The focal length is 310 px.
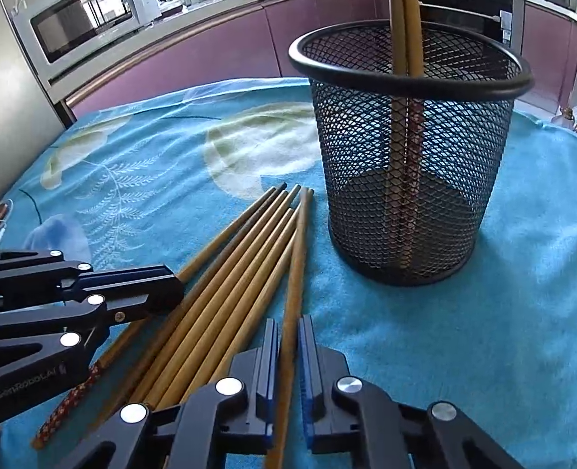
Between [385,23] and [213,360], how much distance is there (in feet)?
0.579

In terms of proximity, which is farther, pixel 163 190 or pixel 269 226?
pixel 163 190

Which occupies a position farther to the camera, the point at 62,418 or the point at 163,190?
the point at 163,190

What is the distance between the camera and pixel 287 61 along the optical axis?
3.495 ft

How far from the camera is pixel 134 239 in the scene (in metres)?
0.194

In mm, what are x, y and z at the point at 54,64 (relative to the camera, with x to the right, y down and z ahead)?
(-641, -485, 564)

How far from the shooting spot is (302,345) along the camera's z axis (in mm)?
100

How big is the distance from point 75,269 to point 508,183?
26.2 centimetres

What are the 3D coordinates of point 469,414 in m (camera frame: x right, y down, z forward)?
(0.072, 0.070, 0.090)

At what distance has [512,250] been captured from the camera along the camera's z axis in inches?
5.22

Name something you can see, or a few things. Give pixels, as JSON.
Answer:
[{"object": "black wire-mesh cup", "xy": [413, 147]}]

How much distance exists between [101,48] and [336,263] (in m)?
0.944

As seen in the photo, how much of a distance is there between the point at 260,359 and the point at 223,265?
0.074m

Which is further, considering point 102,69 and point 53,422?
point 102,69

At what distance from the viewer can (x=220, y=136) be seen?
0.256 meters

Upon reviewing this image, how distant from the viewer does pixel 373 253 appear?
5.22 inches

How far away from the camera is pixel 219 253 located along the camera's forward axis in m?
0.171

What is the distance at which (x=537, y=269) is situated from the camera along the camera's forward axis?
12.1cm
